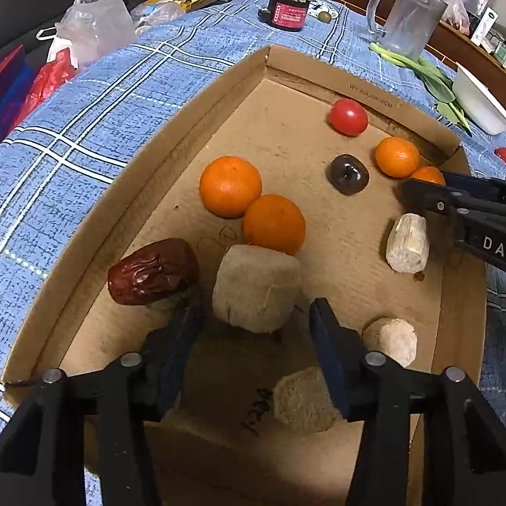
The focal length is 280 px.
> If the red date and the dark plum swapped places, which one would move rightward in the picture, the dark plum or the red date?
the red date
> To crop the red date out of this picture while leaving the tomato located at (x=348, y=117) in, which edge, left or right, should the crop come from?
left
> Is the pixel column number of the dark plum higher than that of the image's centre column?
yes
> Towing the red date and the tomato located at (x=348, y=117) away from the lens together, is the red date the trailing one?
yes
